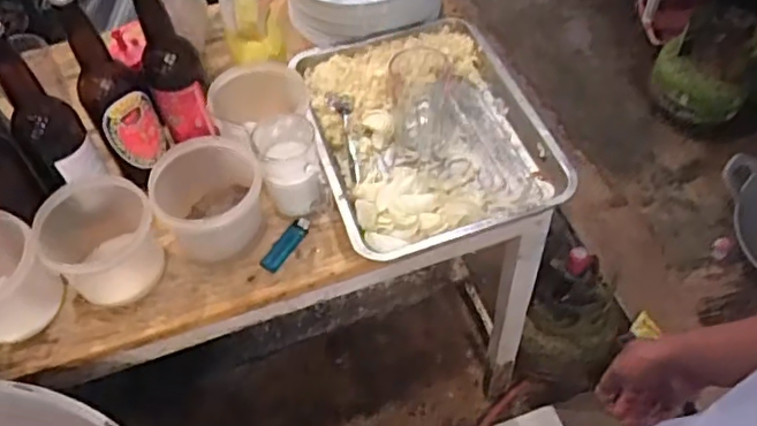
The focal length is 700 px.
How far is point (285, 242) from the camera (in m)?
0.84
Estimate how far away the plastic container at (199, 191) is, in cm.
83.1
